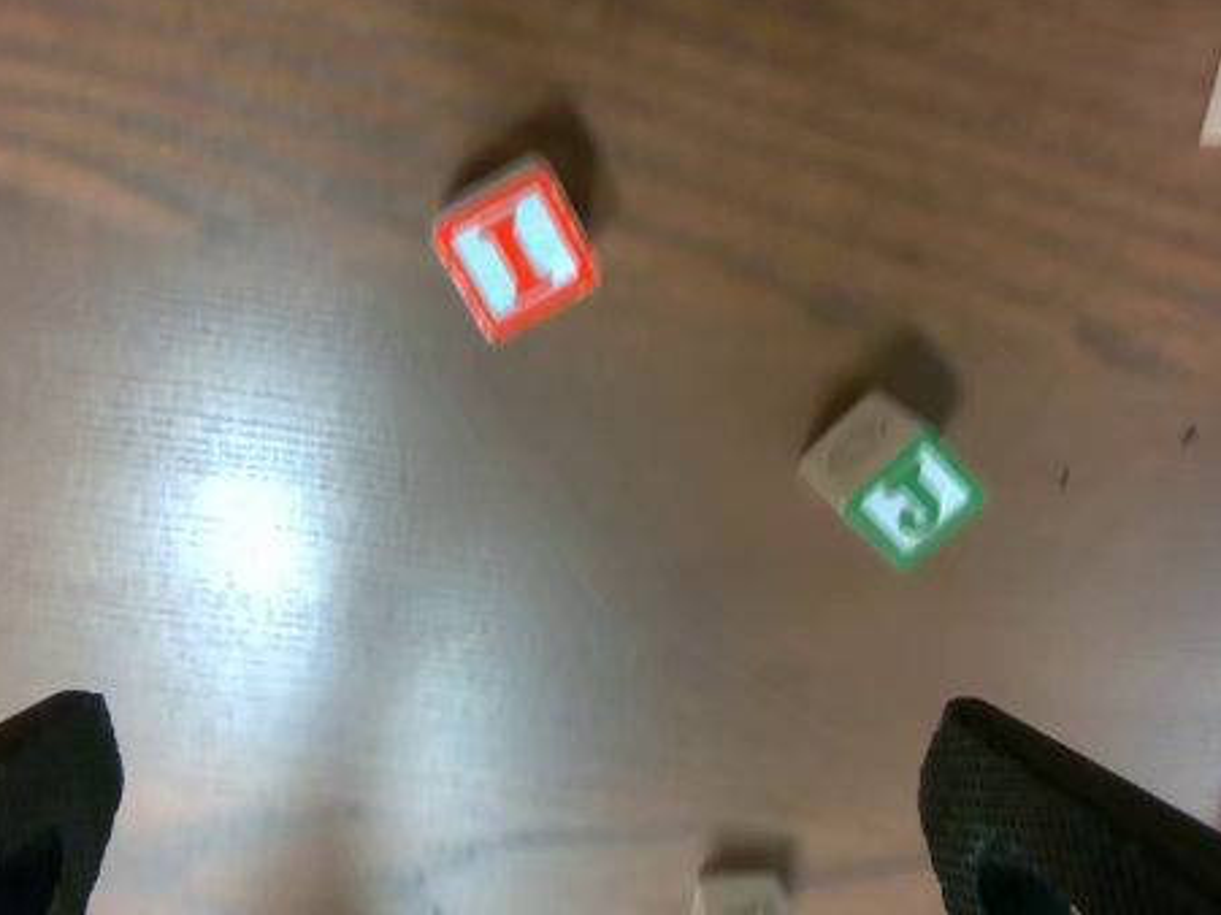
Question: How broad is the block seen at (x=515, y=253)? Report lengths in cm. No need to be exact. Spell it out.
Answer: three centimetres

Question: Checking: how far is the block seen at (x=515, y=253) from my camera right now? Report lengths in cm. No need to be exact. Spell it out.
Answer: twenty centimetres

